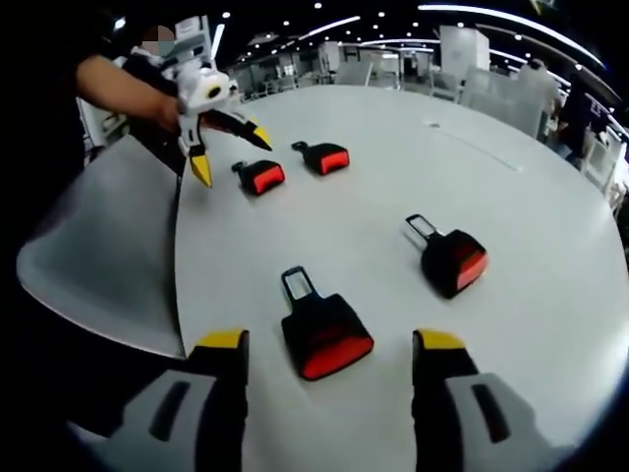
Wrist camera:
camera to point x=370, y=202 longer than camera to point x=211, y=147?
No
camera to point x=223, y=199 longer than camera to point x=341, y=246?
Yes
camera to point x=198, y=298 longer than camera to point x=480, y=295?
Yes
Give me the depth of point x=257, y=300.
163 mm
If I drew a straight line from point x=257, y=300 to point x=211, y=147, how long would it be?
568 mm
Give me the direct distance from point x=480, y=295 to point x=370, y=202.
156 mm
